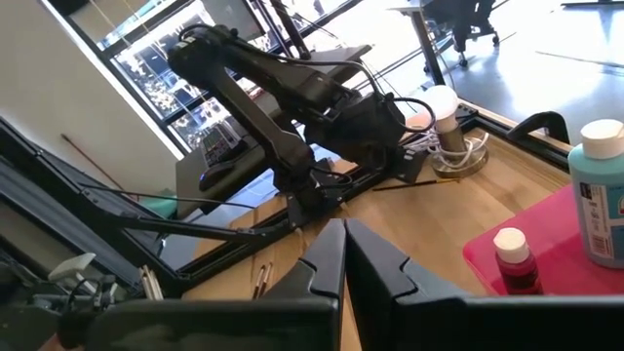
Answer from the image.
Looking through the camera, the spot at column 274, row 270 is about 0.60 m away.
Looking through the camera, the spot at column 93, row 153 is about 3.19 m away.
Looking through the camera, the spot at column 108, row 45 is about 2.97 m away.
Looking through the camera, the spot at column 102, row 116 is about 3.10 m away.
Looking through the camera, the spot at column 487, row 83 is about 2.43 m away.
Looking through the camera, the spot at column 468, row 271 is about 0.40 m away.
